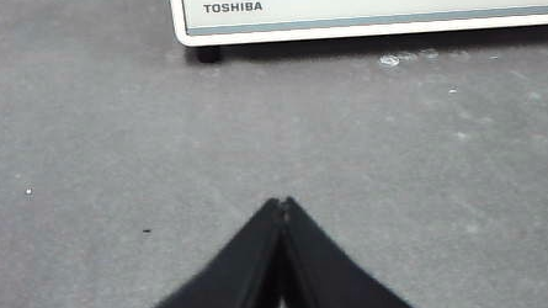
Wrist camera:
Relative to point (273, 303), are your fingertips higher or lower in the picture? Higher.
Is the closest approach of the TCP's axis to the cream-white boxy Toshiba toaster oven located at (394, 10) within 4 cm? No.
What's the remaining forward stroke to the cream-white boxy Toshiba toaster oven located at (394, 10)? About 30.1 cm.
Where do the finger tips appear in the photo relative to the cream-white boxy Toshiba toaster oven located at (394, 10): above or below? Below.
